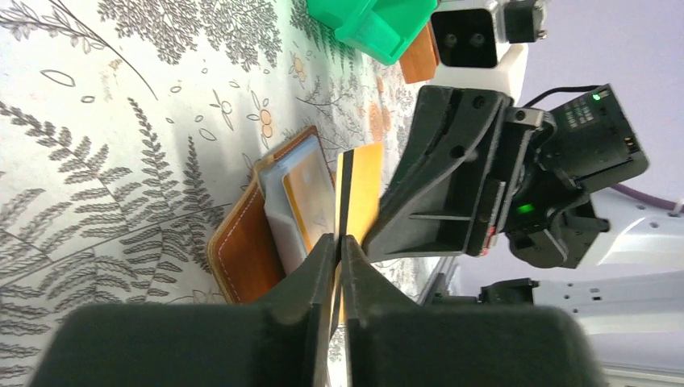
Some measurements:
Estimate the distance between the fingertips and the card holder at (243, 257). Give it in m. Digits only.
=> 0.046
